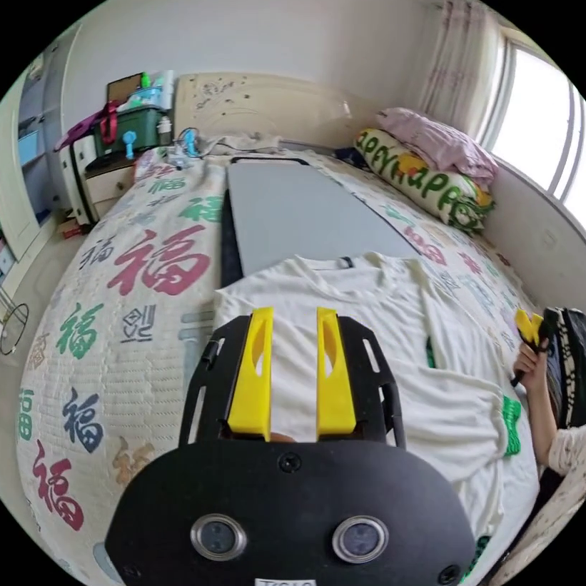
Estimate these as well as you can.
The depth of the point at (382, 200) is 1041 mm.
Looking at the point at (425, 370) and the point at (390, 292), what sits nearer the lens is the point at (425, 370).
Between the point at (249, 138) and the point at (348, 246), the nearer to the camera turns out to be the point at (348, 246).
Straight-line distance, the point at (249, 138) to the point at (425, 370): 1991 mm.
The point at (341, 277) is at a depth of 430 mm.
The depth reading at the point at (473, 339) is 374 mm.
